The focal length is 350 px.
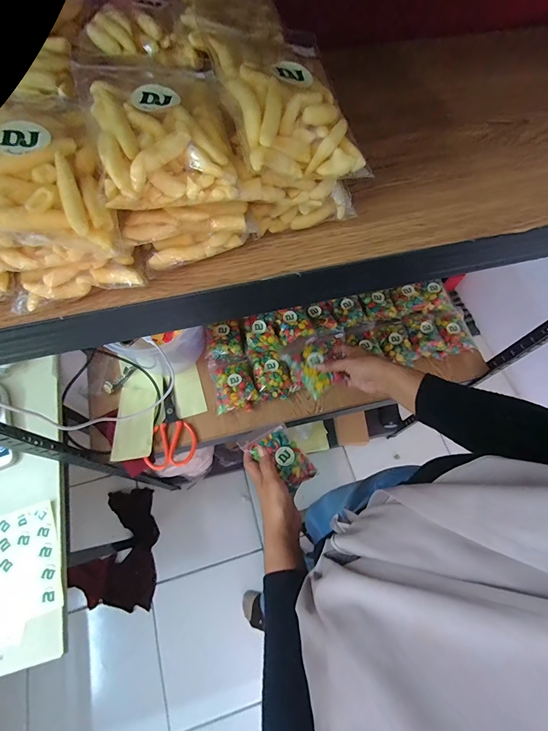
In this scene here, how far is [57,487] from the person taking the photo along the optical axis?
2.026ft

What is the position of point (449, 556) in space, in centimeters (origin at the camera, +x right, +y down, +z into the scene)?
(11.4, 12.4, 22.7)

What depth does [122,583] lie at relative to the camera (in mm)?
1171

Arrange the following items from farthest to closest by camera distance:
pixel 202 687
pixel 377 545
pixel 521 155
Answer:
pixel 202 687
pixel 521 155
pixel 377 545

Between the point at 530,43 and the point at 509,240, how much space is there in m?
0.304

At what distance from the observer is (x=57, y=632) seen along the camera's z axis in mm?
540

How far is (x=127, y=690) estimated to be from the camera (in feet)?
3.543

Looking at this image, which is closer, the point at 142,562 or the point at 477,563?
the point at 477,563

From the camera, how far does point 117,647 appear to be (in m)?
1.120

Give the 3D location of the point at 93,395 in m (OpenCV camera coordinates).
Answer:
(-0.391, 0.064, 0.756)

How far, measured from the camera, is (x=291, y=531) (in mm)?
464

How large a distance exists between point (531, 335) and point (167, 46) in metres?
0.753

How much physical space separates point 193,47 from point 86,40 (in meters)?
0.080

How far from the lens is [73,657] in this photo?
43.33 inches

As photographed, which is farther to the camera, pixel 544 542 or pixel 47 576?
pixel 47 576

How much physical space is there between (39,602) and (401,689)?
0.595 metres

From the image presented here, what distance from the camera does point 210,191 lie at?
0.712 ft

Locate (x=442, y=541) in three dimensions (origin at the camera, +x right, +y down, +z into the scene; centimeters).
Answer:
(11.4, 11.9, 23.5)

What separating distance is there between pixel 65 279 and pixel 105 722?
1.434 metres

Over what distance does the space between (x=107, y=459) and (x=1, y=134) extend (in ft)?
2.045

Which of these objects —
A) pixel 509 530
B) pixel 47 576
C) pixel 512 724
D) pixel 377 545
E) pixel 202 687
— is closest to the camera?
pixel 512 724

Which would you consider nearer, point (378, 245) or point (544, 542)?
point (544, 542)

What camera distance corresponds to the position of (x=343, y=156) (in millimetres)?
233
